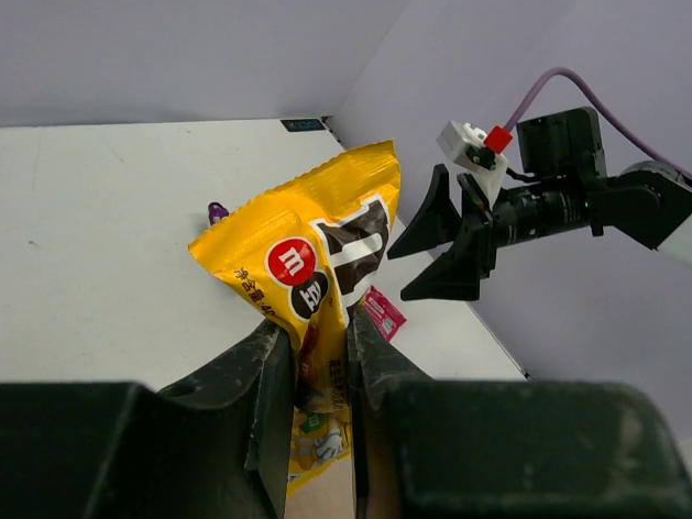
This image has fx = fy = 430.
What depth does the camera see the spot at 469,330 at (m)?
0.773 m
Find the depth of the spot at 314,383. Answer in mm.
130 mm
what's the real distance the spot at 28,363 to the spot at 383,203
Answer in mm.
419 mm
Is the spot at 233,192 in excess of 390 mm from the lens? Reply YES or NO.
YES
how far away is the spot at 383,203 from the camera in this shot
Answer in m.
0.127 m
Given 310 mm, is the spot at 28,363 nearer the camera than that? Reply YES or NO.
NO
